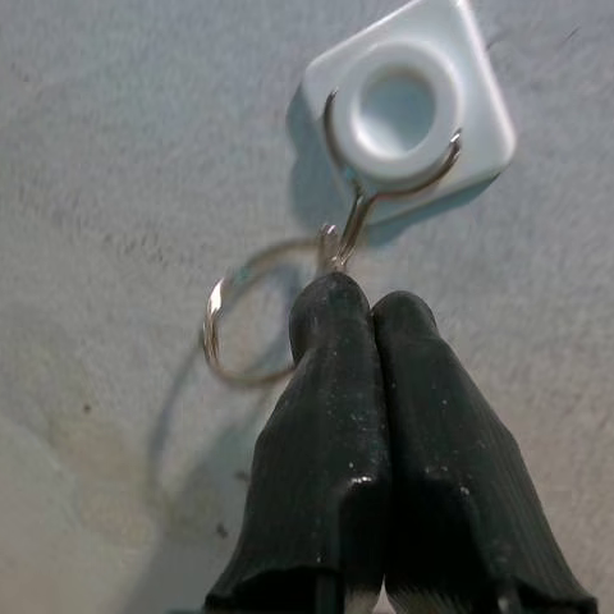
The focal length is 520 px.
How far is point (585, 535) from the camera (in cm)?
12.2
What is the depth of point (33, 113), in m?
0.161
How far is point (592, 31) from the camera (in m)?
0.098
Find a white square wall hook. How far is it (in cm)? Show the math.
Pixel: (412, 82)
Opposite edges: (325, 140), (493, 73)
Apparent span = √((493 − 325)² + (140 − 73)²) = 181 px
Real span ≈ 3.8 cm
Distance from the camera = focal length × real span / apparent span = 520 × 3.8 / 181 = 10.9 cm
